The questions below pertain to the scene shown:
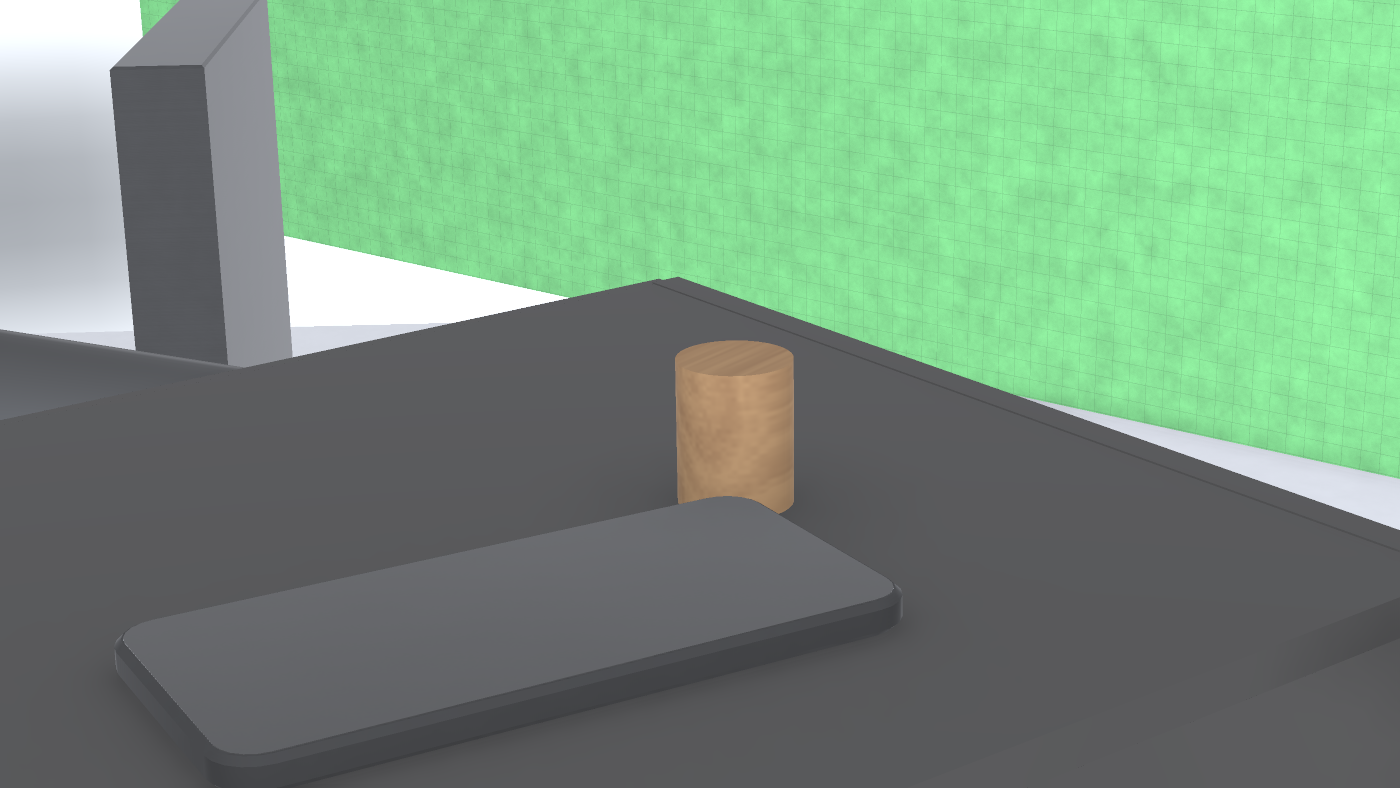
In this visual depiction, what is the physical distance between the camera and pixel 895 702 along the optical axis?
0.49 metres

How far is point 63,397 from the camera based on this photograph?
78.4 centimetres

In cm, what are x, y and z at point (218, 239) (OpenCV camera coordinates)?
(-66.2, -21.2, 336.0)

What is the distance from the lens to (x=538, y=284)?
18.787 feet

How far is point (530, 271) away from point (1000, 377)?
1.29m

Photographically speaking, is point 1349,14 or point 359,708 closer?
point 359,708

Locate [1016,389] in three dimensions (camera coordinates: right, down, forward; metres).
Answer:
(0.640, -0.009, 4.946)

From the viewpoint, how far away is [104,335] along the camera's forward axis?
17.870 ft

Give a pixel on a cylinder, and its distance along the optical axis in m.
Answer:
(735, 422), 0.583 m

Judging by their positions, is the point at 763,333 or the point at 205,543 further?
the point at 763,333

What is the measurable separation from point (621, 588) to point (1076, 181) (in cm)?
428.9

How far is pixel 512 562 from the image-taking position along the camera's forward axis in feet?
1.79

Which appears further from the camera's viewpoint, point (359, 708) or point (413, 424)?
point (413, 424)

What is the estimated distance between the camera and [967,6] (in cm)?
478.5

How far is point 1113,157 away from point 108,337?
2.26 meters

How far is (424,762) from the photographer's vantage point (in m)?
0.47

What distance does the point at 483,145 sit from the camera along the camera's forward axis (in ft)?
18.77

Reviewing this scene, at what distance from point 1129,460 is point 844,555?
113 millimetres
